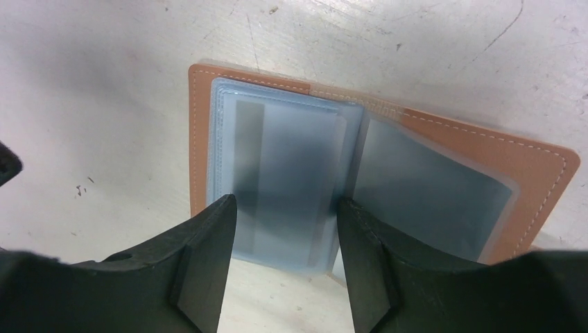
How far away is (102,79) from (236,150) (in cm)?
9.0

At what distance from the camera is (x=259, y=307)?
20.5 cm

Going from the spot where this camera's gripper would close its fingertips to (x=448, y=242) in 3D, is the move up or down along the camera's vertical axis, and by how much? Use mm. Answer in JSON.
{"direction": "down", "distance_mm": 19}

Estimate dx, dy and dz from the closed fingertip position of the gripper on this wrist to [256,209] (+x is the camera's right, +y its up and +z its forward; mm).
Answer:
(-15, -4, 6)

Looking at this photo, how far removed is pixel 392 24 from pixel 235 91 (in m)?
0.07

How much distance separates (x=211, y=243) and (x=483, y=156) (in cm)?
11.8

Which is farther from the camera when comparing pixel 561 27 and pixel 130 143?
pixel 130 143

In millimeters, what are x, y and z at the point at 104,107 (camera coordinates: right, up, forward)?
(-108, 34, 171)

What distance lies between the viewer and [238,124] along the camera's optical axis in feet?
0.46

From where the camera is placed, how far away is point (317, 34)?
5.03 inches

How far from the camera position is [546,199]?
0.13m

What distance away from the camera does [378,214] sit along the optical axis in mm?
149

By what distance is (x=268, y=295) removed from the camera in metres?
0.20

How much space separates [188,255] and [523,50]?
13.7 cm

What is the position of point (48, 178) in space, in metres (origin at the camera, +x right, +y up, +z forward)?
(-0.170, -0.009, 0.208)

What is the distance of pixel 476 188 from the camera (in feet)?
0.44

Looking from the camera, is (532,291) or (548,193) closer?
(532,291)

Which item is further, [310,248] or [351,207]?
[310,248]

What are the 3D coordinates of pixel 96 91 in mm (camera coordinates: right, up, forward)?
(-110, 42, 169)

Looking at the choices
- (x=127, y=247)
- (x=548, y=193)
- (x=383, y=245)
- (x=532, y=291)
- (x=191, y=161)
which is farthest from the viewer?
(x=127, y=247)

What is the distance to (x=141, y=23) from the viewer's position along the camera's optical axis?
0.478 ft

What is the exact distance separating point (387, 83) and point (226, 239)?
0.312 feet

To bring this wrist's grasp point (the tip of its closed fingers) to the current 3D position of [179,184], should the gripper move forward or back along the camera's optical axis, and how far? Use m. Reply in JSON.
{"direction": "forward", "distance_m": 0.031}

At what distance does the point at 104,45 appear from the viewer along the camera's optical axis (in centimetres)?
15.6

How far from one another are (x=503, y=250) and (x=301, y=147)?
10.9 cm

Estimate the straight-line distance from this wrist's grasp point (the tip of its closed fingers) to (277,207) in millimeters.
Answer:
6

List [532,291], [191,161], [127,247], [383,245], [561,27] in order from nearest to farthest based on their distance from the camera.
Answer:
[532,291], [383,245], [561,27], [191,161], [127,247]
